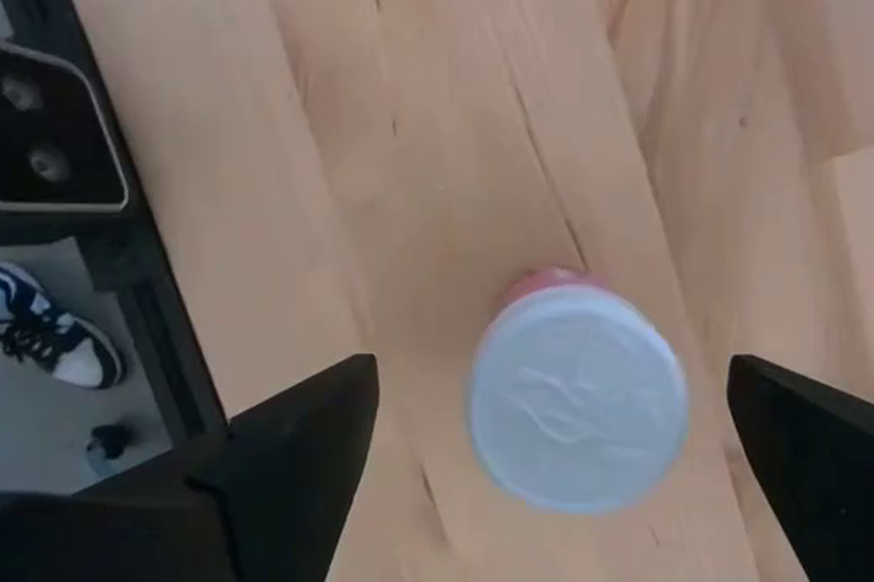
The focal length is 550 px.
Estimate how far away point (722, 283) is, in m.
0.165
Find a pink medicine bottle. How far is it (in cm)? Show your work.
Pixel: (575, 403)
Endpoints: (477, 351), (678, 451)
Size in the image = sqrt((678 - 477)^2 + (451 - 351)^2) = 225 px
Actual size ≈ 3.8 cm
Distance = focal length * actual size / size in the image = 550 * 3.8 / 225 = 9.3 cm
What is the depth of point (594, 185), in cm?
16.4
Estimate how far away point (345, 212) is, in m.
0.168
